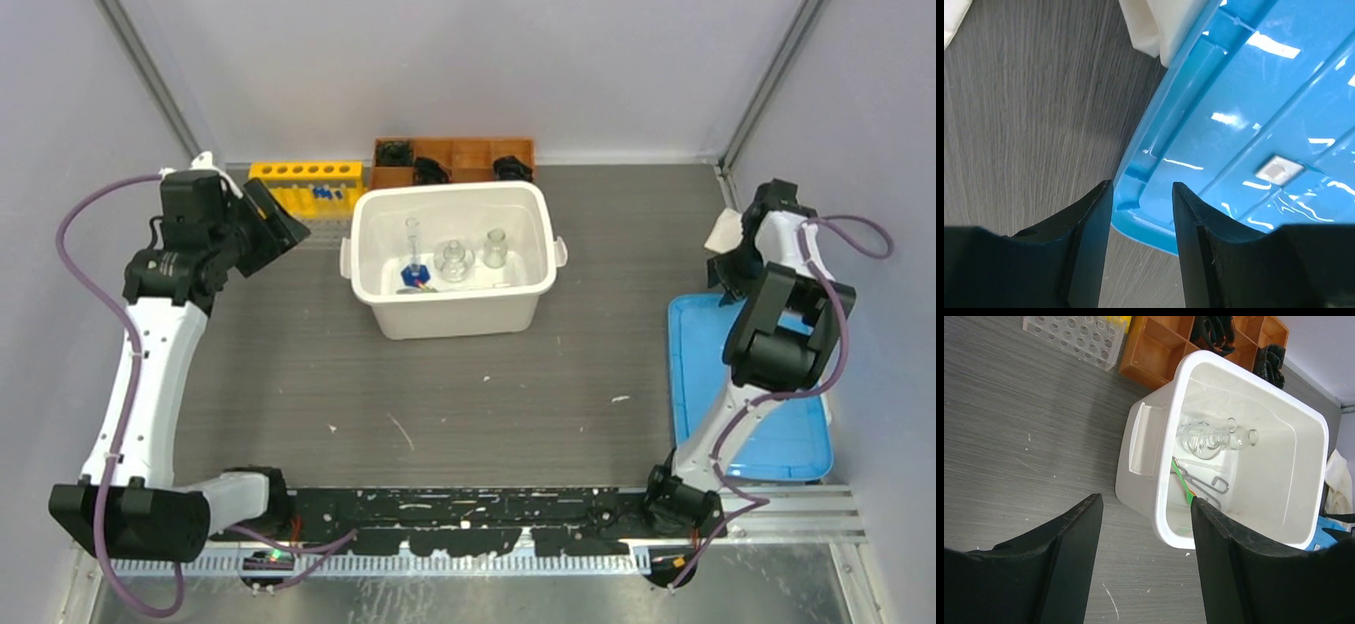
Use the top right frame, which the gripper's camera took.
- the blue tray near (1252, 96) left/right from fingers: 3 inches to the right.
- gap fingertips the white cloth near (1143, 26): 3 inches.
- the blue tray near (1252, 96) approach-axis distance ahead of gripper: 2 inches.
